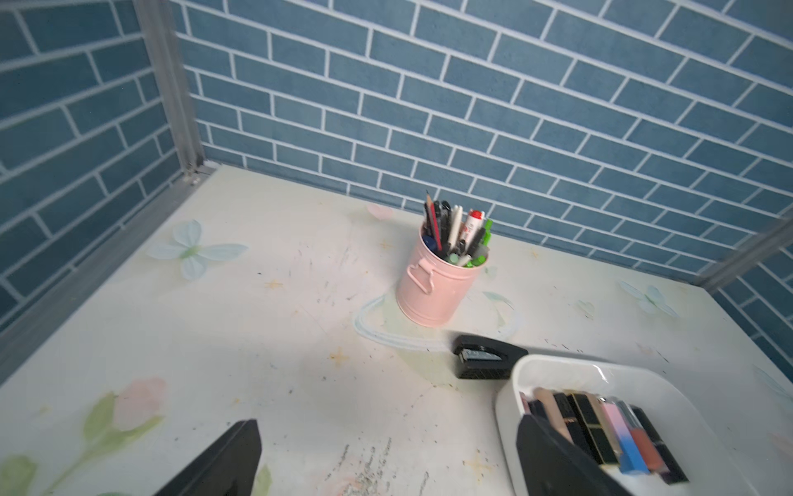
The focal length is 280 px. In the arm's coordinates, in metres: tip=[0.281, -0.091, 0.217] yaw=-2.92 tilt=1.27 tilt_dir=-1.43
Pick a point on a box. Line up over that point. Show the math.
Box: pixel (558, 365)
Going straight down, the gripper lands: below the picture
Offset right in the picture ~ 0.245 m
Offset up in the picture ~ 0.120 m
Picture right, in the arm's axes = (cos(yaw), sin(yaw)) = (cos(-2.92), sin(-2.92)) = (-0.976, -0.220)
Picture up, in the arm's axes = (-sin(yaw), cos(yaw)) = (0.220, -0.976)
Move = offset right * picture right + offset up * picture up = 0.245 * (-0.976, -0.220) + 0.120 * (0.220, -0.976) = (-0.213, -0.171) m
Target = tip + move = (0.281, -0.091) + (-0.213, -0.171) = (0.068, -0.262) m
Distance to move = sqrt((-0.213)**2 + (-0.171)**2) = 0.273 m
Lined up before the move (within 0.02 m)? 0.273 >= 0.02, so no
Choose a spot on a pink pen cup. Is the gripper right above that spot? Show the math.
Pink pen cup: pixel (433, 287)
Going straight down, the gripper lands: below the picture
Offset right in the picture ~ 0.094 m
Offset up in the picture ~ 0.190 m
Picture right, in the arm's axes = (cos(yaw), sin(yaw)) = (cos(-2.92), sin(-2.92)) = (-0.976, -0.220)
Picture up, in the arm's axes = (-sin(yaw), cos(yaw)) = (0.220, -0.976)
Move = offset right * picture right + offset up * picture up = 0.094 * (-0.976, -0.220) + 0.190 * (0.220, -0.976) = (-0.050, -0.206) m
Target = tip + move = (0.281, -0.091) + (-0.050, -0.206) = (0.231, -0.297) m
Distance to move = sqrt((-0.050)**2 + (-0.206)**2) = 0.212 m
Lined up (within 0.02 m)? 0.212 >= 0.02, so no
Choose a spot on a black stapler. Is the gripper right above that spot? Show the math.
Black stapler: pixel (485, 356)
Going straight down, the gripper lands: below the picture
Offset right in the picture ~ 0.180 m
Offset up in the picture ~ 0.143 m
Picture right, in the arm's axes = (cos(yaw), sin(yaw)) = (cos(-2.92), sin(-2.92)) = (-0.976, -0.220)
Picture up, in the arm's axes = (-sin(yaw), cos(yaw)) = (0.220, -0.976)
Move = offset right * picture right + offset up * picture up = 0.180 * (-0.976, -0.220) + 0.143 * (0.220, -0.976) = (-0.144, -0.179) m
Target = tip + move = (0.281, -0.091) + (-0.144, -0.179) = (0.137, -0.270) m
Distance to move = sqrt((-0.144)**2 + (-0.179)**2) = 0.230 m
Lined up (within 0.02 m)? 0.230 >= 0.02, so no
